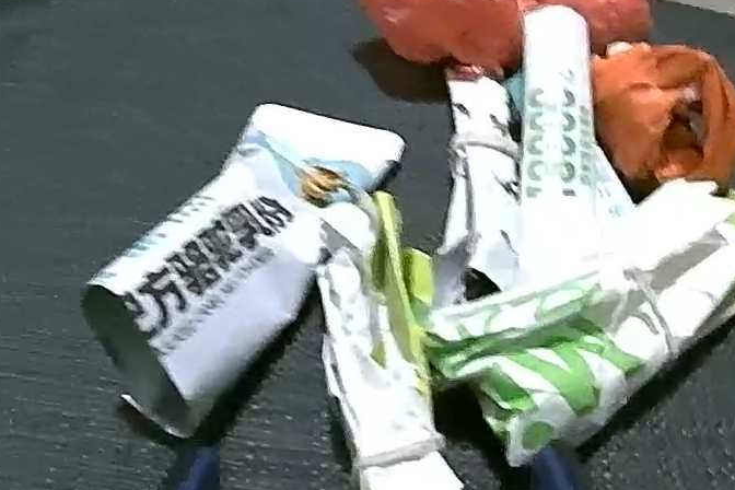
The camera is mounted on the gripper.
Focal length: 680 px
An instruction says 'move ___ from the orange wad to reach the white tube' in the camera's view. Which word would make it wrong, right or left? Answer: right
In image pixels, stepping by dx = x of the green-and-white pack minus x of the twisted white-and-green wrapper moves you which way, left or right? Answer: right
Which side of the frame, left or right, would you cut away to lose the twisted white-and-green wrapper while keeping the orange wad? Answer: left
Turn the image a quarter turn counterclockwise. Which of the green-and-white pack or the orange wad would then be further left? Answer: the orange wad
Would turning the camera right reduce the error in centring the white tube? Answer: yes
